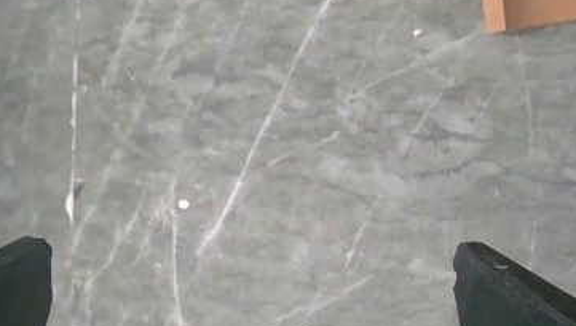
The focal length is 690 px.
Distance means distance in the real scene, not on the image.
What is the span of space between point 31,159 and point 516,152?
309 millimetres

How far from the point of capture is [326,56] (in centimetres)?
36.9

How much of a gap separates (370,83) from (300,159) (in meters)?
0.058

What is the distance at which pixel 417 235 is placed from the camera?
1.204 ft

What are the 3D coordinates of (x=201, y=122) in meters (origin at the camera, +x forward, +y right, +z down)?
(0.405, -0.051, -0.024)

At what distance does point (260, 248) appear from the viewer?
0.405 meters

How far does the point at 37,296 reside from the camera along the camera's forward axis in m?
0.140

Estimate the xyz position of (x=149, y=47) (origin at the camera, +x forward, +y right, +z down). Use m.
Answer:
(0.410, -0.083, -0.069)

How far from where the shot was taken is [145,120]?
0.421 metres

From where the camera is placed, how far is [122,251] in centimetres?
44.5

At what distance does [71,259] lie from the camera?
46.4 cm

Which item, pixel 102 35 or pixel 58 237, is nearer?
pixel 102 35

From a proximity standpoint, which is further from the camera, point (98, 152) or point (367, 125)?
point (98, 152)

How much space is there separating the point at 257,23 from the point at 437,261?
0.161 metres

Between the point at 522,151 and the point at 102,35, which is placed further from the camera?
the point at 102,35

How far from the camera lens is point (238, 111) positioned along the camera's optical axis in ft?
1.294

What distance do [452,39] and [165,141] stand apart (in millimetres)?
179

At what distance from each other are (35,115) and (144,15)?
10.9 cm

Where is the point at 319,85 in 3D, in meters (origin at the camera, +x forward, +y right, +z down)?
(0.373, 0.017, -0.042)

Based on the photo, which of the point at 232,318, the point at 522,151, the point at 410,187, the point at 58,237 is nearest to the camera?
the point at 522,151

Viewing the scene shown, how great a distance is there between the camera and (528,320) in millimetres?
105

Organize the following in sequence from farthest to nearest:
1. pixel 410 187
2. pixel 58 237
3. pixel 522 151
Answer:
1. pixel 58 237
2. pixel 410 187
3. pixel 522 151
